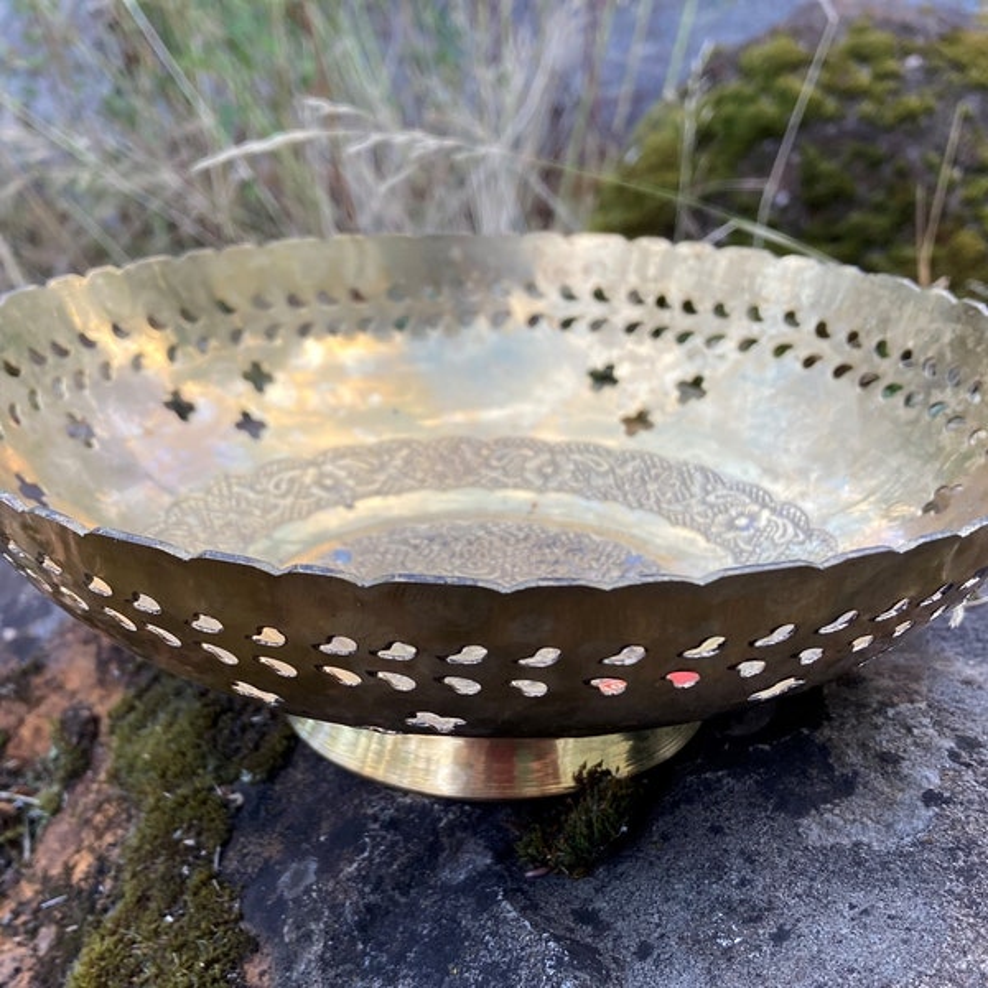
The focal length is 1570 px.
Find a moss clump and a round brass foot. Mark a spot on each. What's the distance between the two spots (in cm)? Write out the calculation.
Moss clump: pixel (580, 825), depth ≈ 34.9 cm
Round brass foot: pixel (488, 759), depth ≈ 36.1 cm
Gap across the image ≈ 2.4 cm
Depth gap = 36.1 - 34.9 = 1.2 cm
Distance = √(gap across the image² + depth gap²) = √(2.4² + 1.2²) = 2.7 cm
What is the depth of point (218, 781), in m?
0.39
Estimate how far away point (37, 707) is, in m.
0.44
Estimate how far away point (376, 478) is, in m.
0.49
